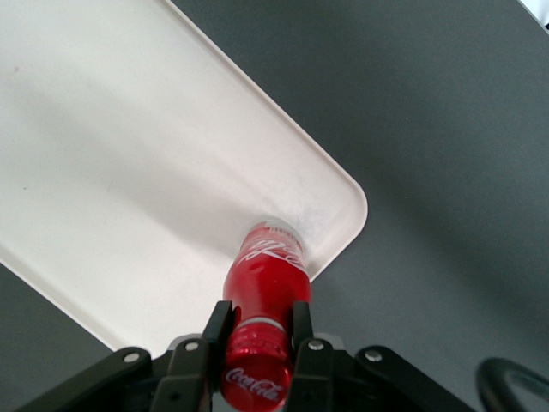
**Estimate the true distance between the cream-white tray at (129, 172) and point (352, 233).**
Approx. 20.8 cm

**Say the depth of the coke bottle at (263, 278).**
Approx. 15.6 cm

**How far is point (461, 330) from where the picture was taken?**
Approx. 32.7 cm

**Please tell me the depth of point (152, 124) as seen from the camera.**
Approx. 28.3 cm

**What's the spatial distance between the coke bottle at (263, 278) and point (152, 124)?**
Approx. 19.3 cm

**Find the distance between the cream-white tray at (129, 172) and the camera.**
Approx. 28.8 cm

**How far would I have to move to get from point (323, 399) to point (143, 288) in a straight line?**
Approx. 26.8 cm

